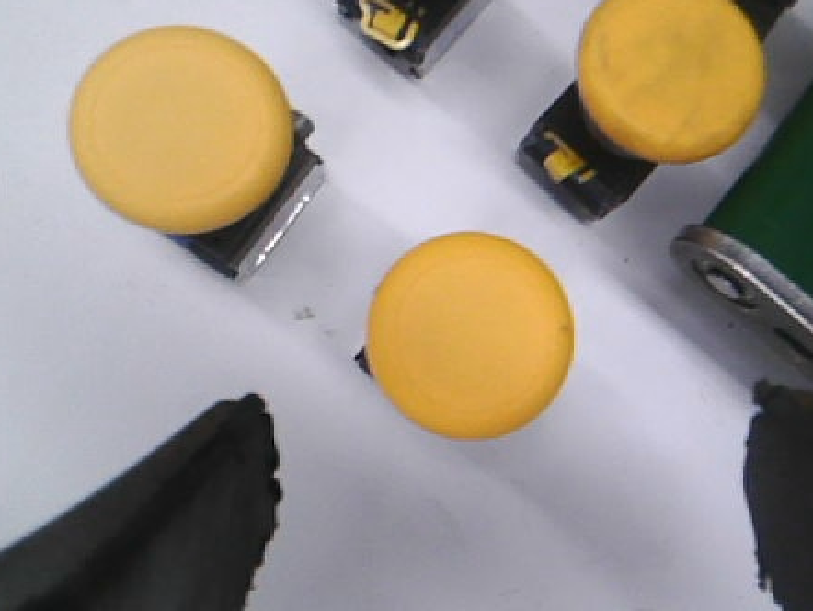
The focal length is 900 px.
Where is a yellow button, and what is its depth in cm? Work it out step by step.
Pixel: (181, 126)
Opposite edges: (181, 26), (181, 232)
Size in the image = 232 - 26 = 206 px
Actual size ~ 3.7 cm
Depth = focal length * actual size / size in the image = 900 * 3.7 / 206 = 16.2 cm
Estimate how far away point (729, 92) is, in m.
0.176
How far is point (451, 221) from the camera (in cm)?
24.1
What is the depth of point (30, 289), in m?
0.223
